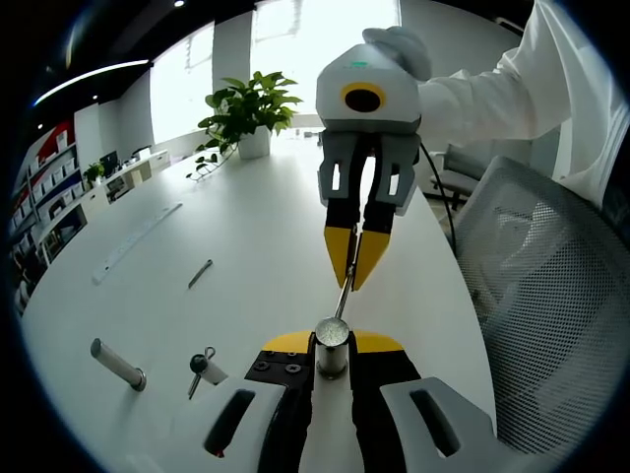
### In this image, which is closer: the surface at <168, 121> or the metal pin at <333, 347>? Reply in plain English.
Comparing the surface at <168, 121> with the metal pin at <333, 347>, the nearer to the camera is the metal pin at <333, 347>.

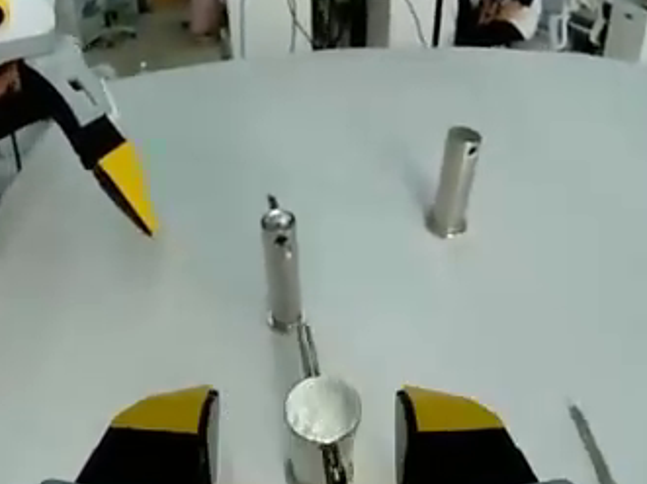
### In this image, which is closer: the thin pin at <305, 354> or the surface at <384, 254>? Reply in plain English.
Comparing the thin pin at <305, 354> with the surface at <384, 254>, the nearer to the camera is the thin pin at <305, 354>.

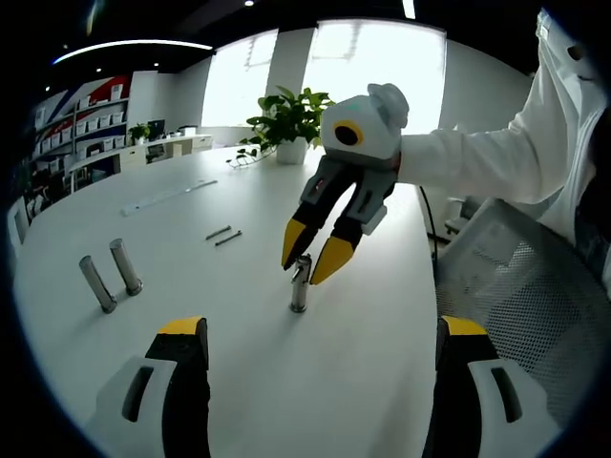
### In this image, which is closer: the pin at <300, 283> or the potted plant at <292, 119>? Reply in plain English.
Comparing the pin at <300, 283> with the potted plant at <292, 119>, the nearer to the camera is the pin.

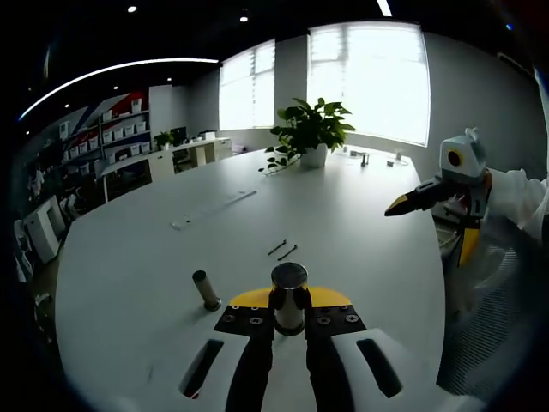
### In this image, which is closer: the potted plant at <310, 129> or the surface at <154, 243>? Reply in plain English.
Comparing the potted plant at <310, 129> with the surface at <154, 243>, the nearer to the camera is the surface at <154, 243>.

